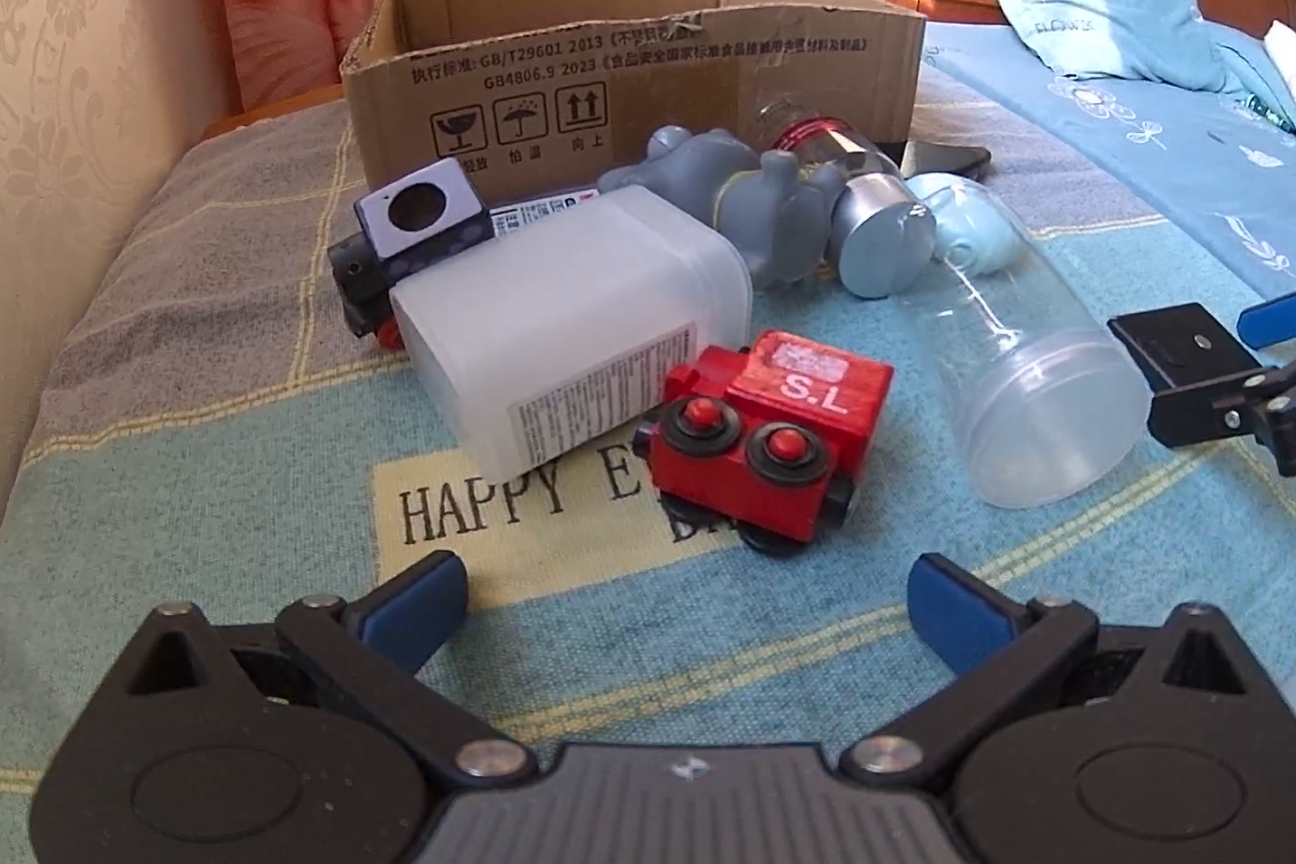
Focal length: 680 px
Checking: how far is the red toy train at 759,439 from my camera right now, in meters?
The camera is 0.146 meters from the red toy train at 759,439.
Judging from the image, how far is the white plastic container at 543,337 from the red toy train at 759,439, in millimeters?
Just about 55 millimeters.
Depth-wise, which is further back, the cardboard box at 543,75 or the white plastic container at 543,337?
The cardboard box is farther.
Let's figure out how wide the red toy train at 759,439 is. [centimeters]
The red toy train at 759,439: about 4.8 centimeters.
